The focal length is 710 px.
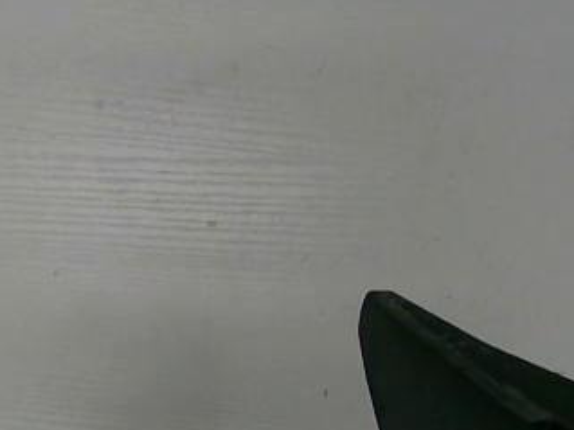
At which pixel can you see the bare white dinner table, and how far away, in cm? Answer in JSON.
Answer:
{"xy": [186, 51], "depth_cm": 32.0}

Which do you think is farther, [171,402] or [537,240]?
[537,240]

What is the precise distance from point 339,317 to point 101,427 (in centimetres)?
11.8

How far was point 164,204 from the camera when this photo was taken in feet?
1.032

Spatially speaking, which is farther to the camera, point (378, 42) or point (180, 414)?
point (378, 42)

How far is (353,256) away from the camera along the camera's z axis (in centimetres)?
32.4

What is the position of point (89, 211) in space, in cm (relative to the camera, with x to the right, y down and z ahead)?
(-9.0, -0.2, 31.0)

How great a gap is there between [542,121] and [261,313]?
0.155 metres

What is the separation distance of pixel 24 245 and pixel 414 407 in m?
0.232

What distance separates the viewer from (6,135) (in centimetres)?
30.6

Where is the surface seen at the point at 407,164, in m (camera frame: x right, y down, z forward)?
(0.053, -0.023, 0.330)

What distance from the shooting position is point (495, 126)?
33.7 centimetres

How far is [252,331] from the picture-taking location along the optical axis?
0.315 m

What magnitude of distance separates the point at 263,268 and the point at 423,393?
205 mm

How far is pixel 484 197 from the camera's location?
33.4 cm

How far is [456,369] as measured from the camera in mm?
103

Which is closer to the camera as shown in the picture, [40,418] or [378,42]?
[40,418]

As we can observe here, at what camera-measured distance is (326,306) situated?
32.1 centimetres
